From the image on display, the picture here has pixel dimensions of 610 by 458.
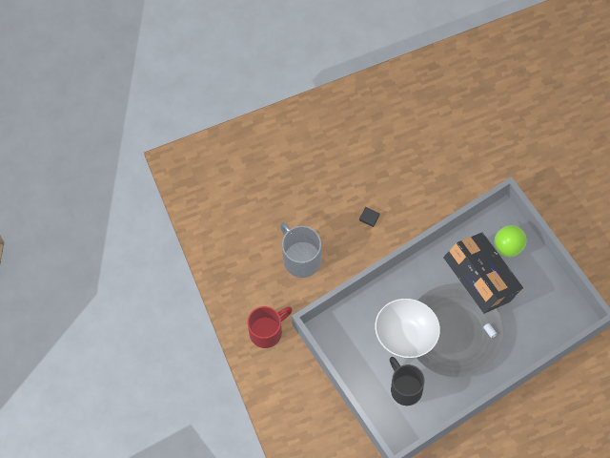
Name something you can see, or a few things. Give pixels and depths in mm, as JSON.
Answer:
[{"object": "plate", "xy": [460, 333], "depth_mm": 4043}]

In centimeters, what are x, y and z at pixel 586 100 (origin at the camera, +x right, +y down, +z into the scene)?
(66.6, -30.3, 423.4)

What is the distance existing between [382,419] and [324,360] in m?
0.188

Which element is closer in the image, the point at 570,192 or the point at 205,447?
the point at 570,192

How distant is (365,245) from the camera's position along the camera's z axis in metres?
4.123

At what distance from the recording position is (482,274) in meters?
3.991

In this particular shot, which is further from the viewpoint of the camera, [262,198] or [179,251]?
[179,251]

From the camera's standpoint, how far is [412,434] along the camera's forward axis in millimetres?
3971

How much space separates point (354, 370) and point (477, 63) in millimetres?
813

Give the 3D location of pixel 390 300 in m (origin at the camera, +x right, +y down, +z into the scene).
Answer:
(0.194, 0.162, 4.076)

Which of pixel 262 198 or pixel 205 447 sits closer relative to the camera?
pixel 262 198

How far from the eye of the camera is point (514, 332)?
159.26 inches

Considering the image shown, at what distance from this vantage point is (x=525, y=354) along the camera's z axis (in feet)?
13.215

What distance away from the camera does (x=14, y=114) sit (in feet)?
16.214

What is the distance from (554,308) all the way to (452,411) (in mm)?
336

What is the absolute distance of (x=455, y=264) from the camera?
158.81 inches

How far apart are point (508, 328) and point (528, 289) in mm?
105

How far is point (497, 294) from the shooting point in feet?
13.041
